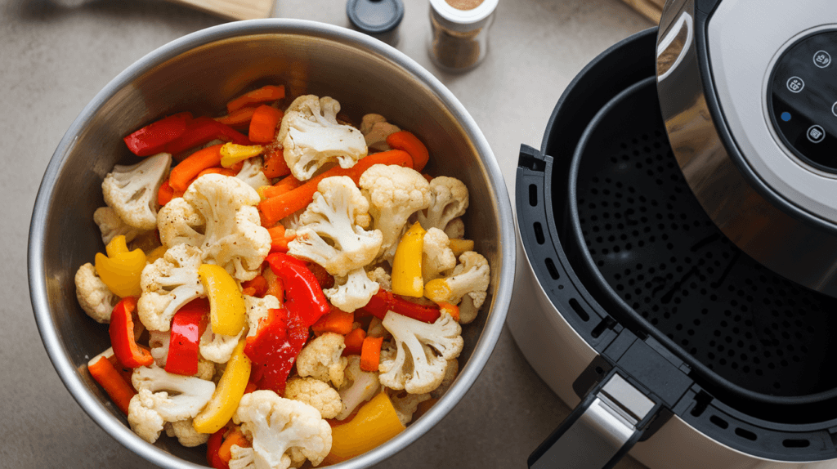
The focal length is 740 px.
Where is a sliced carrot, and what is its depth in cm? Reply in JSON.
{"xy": [309, 188], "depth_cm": 43.0}
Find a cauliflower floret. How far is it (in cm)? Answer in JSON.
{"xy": [218, 224], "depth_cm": 41.4}
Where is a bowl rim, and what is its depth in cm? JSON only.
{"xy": [208, 38], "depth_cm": 41.2}
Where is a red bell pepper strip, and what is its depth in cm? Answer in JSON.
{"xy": [204, 135], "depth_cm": 45.2}
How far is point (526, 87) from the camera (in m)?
0.560
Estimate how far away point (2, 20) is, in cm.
55.5
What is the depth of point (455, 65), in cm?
56.0
